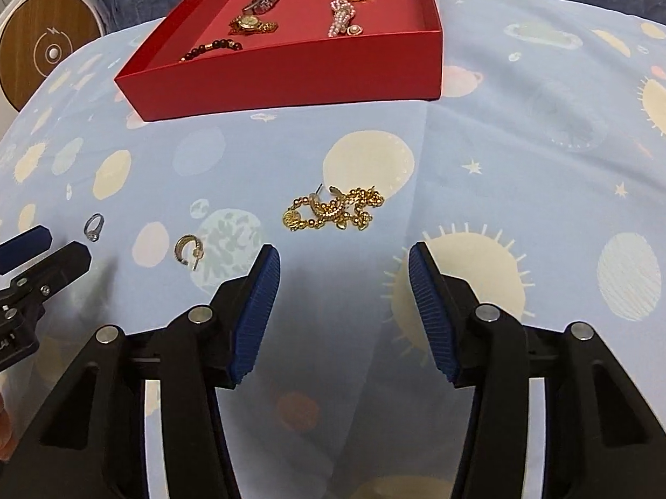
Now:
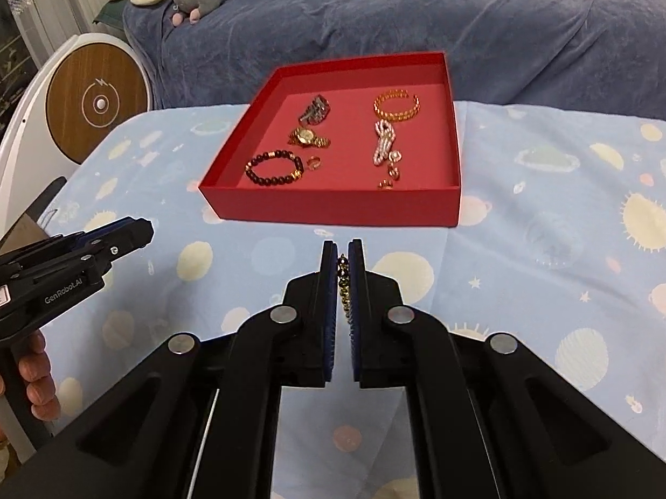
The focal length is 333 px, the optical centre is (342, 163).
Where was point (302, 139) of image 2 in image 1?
[244, 25]
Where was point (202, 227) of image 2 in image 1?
[124, 134]
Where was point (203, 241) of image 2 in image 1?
[124, 150]
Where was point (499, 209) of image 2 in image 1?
[493, 81]
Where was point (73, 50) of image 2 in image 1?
[24, 1]
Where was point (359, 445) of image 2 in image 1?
[318, 421]
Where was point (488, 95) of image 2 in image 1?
hidden
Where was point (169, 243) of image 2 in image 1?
[89, 161]
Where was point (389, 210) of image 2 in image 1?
[346, 73]
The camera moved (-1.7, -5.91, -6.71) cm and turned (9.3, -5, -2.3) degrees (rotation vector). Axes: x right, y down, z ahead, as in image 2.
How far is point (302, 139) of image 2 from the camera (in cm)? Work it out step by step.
In image 1: (244, 25)
Lens distortion: too large to triangulate
Estimated depth ≈ 38.2 cm
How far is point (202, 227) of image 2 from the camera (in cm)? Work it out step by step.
In image 1: (124, 134)
Lens distortion: too large to triangulate
Estimated depth ≈ 32.6 cm
